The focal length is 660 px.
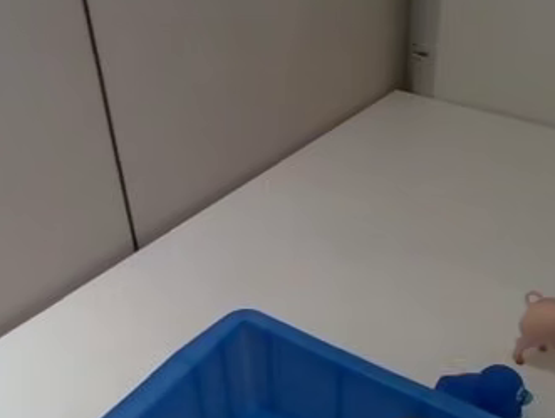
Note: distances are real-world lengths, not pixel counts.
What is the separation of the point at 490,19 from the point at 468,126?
114 mm

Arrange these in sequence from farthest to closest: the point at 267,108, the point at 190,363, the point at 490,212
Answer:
the point at 267,108 > the point at 490,212 > the point at 190,363

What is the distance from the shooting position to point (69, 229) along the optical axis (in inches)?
19.41

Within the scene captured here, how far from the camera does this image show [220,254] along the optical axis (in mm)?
538

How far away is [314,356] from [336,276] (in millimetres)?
171

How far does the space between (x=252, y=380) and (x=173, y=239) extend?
207 mm

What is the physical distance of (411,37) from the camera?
2.533 ft

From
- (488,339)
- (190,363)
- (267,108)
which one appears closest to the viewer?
(190,363)

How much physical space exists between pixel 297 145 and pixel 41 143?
0.30m

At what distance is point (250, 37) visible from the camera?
0.59 meters

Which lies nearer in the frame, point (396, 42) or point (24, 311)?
point (24, 311)

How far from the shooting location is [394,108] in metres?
0.77

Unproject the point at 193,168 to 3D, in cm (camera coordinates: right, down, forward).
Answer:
(-7.3, -3.5, 58.3)

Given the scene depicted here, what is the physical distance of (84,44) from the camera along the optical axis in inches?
18.03

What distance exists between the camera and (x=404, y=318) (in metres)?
0.46

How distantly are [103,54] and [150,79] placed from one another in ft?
0.16

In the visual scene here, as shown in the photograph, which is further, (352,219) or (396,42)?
(396,42)

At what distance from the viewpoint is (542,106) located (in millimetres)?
706

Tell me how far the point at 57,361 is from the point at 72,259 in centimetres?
9.2

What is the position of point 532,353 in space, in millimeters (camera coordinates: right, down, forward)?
(167, 95, 428)

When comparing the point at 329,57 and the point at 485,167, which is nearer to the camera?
the point at 485,167

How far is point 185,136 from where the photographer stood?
56.2 centimetres

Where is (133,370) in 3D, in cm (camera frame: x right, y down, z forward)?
(-9.4, 10.6, 42.9)
